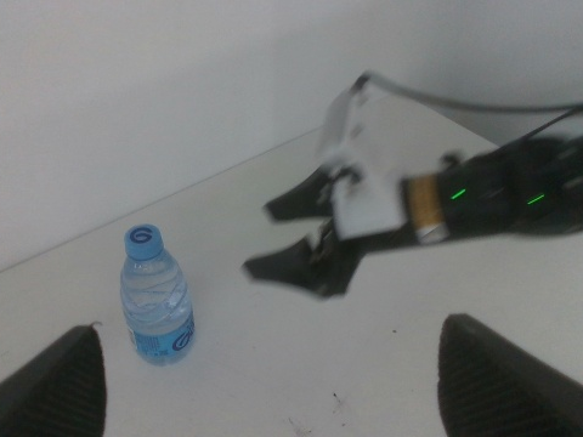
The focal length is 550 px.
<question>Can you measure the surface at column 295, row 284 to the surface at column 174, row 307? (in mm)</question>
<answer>~144 mm</answer>
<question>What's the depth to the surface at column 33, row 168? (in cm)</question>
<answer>~59.6 cm</answer>
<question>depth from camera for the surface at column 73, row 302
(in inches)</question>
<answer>~24.2 in</answer>
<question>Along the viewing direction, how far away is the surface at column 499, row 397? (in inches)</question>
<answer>~3.7 in</answer>
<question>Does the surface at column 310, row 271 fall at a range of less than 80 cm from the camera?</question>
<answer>yes</answer>
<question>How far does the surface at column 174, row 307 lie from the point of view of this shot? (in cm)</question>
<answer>~50.8 cm</answer>
